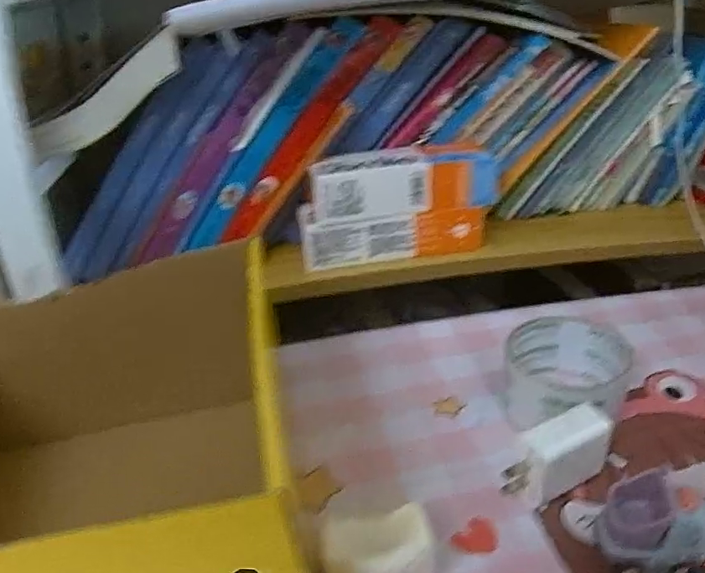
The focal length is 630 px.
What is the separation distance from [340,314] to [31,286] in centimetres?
27.3

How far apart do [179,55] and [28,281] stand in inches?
7.92

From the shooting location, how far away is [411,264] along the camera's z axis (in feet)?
1.622

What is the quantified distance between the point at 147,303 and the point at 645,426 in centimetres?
32.5

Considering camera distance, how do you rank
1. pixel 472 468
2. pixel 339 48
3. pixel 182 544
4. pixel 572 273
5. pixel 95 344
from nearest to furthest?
pixel 182 544, pixel 472 468, pixel 95 344, pixel 339 48, pixel 572 273

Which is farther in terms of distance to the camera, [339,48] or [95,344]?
[339,48]

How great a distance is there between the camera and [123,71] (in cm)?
41.0

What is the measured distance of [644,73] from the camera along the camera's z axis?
0.511 m

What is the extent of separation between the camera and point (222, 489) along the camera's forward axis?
13.90 inches

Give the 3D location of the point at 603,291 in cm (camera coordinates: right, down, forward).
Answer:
(26.9, 0.0, 64.3)

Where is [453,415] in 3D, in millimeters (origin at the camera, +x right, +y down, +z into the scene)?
(64, 82, 390)

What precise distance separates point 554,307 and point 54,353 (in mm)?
379

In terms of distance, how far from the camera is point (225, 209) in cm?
51.4

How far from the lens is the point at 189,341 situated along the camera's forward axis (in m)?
0.393

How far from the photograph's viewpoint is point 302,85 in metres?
0.482

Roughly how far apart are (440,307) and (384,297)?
5.6cm

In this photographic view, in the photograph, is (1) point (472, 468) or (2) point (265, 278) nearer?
(1) point (472, 468)

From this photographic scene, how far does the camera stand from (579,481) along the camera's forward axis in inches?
12.54

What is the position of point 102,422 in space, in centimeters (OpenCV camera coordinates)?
(-17.8, 8.6, 40.8)

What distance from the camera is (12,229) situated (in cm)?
39.9

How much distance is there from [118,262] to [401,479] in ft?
1.044

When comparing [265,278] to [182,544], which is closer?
[182,544]

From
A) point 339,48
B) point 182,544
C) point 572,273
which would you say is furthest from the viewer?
point 572,273
